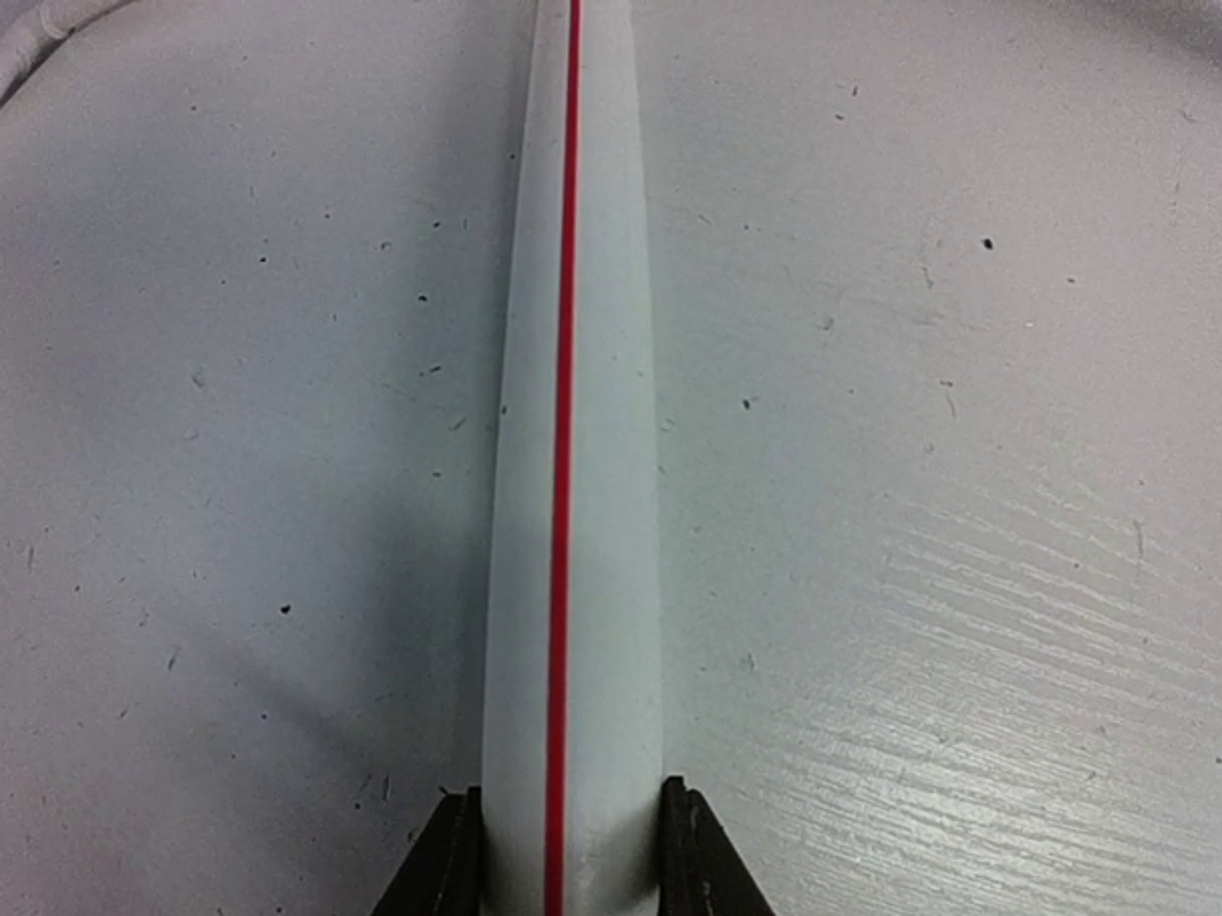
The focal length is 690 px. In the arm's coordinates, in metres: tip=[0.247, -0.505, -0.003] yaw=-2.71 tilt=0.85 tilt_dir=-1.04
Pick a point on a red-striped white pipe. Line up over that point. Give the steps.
Red-striped white pipe: pixel (576, 669)
Going straight down, the gripper lands at: (580, 817)
Error right in the picture ~ 0.001 m
Error up in the picture ~ 0.022 m
Picture right, in the arm's axes = (cos(yaw), sin(yaw)) = (cos(-2.71), sin(-2.71)) = (-0.908, -0.418)
Picture up, in the arm's axes = (-sin(yaw), cos(yaw)) = (0.418, -0.908)
Move = error right * picture right + error up * picture up = 0.001 * (-0.908, -0.418) + 0.022 * (0.418, -0.908) = (0.008, -0.020) m
Target = tip + move = (0.247, -0.505) + (0.008, -0.020) = (0.255, -0.525) m
Distance to move = sqrt(0.008**2 + (-0.020)**2) = 0.022 m
Already lined up (within 0.02 m)? 0.022 >= 0.02, so no
